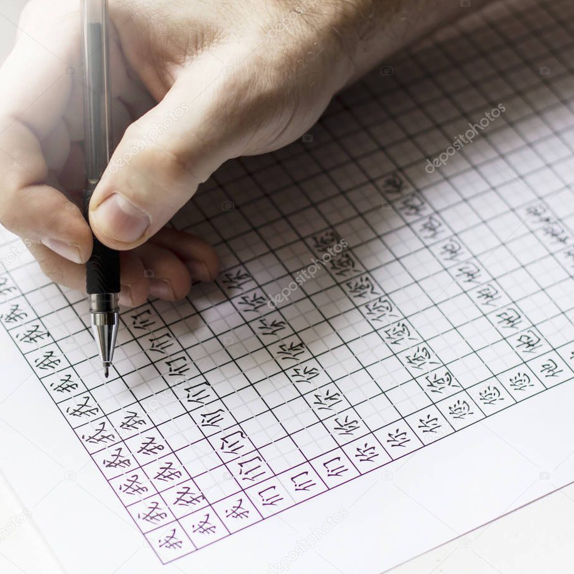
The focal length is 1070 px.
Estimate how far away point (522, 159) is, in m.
0.40
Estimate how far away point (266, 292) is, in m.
0.36
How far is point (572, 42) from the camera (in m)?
0.44
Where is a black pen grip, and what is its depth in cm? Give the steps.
Position in the image: (100, 260)
Endpoints: (88, 186), (106, 292)
Span in the image = √((106 − 88)² + (292 − 186)²) = 108 px
Actual span ≈ 3.4 cm
Distance from the camera = focal length × actual span / span in the image = 1070 × 3.4 / 108 = 33.7 cm
